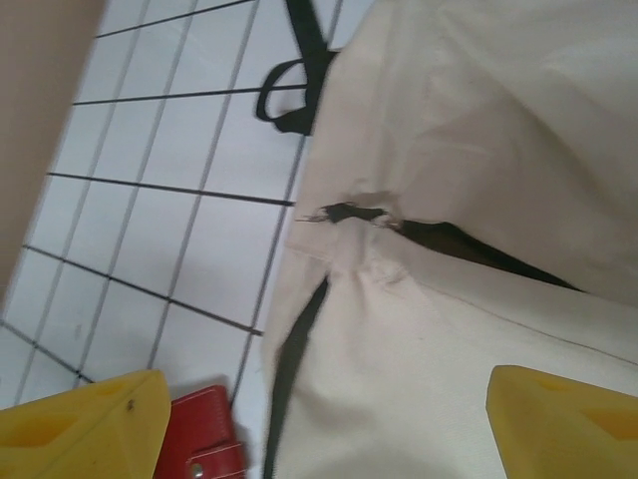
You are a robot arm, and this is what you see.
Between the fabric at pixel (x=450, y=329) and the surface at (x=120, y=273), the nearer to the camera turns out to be the fabric at pixel (x=450, y=329).
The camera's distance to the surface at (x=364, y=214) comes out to 22.3 cm.
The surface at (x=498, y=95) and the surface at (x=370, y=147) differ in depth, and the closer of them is the surface at (x=498, y=95).
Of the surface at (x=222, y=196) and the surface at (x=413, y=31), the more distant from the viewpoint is the surface at (x=222, y=196).
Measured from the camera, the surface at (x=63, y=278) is 44.6 cm away.
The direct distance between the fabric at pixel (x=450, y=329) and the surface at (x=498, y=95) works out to 11.5 cm.
